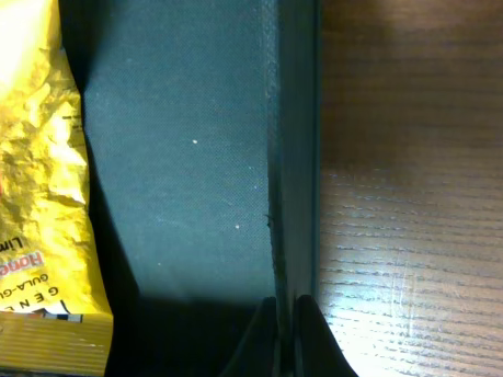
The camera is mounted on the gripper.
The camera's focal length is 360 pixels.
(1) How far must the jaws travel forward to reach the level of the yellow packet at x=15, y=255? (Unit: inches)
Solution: 1.9in
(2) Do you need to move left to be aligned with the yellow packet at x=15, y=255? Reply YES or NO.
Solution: YES
